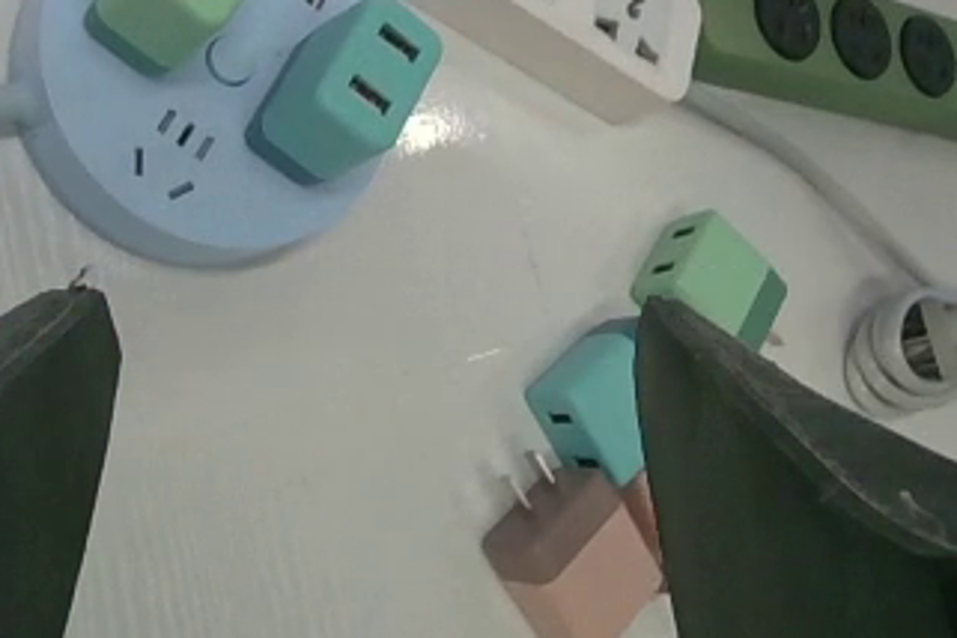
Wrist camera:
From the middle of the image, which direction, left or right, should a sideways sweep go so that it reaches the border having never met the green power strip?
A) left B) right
A
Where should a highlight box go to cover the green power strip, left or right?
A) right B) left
A
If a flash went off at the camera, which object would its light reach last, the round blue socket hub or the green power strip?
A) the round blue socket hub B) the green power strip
B
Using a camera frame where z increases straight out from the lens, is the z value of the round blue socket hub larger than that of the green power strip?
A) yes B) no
B
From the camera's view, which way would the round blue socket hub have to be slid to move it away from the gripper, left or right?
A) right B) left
B
